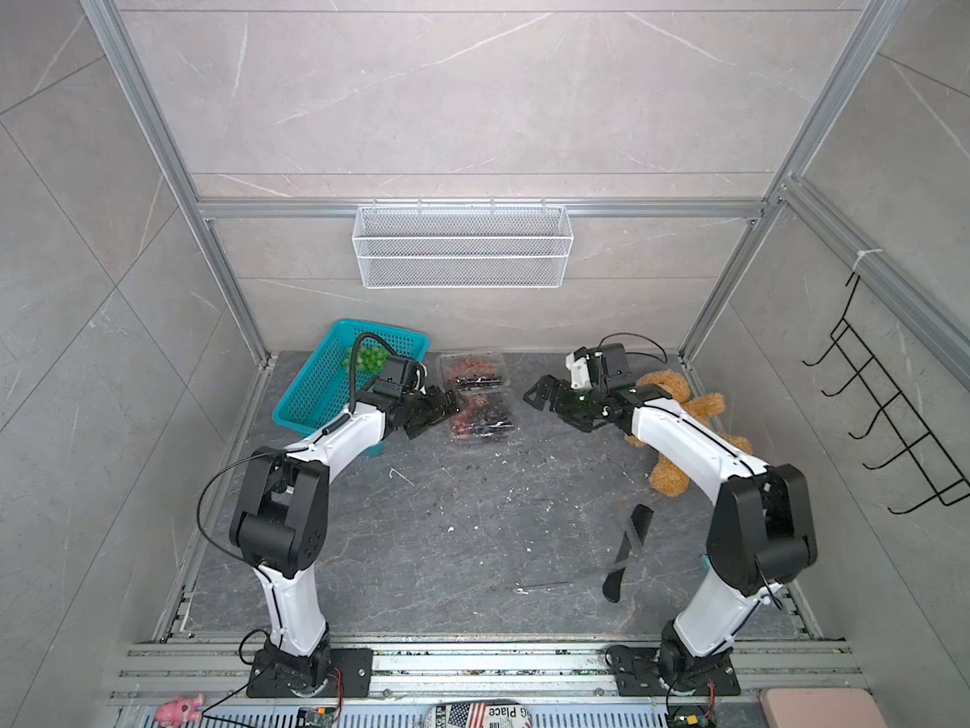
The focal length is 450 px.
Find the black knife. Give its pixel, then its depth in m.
(641, 517), 0.947 m
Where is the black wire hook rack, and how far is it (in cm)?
(919, 435), 63.2 cm
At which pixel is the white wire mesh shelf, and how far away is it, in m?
(389, 253), 0.955 m
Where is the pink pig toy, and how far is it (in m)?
(172, 714), 0.693 m
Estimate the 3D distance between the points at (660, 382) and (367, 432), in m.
0.720
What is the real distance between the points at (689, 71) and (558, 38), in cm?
23.8
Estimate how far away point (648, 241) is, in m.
1.015
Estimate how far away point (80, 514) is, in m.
0.682
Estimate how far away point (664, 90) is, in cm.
78.6
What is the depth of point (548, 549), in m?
0.891
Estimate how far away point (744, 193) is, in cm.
92.6
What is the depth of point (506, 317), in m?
1.183
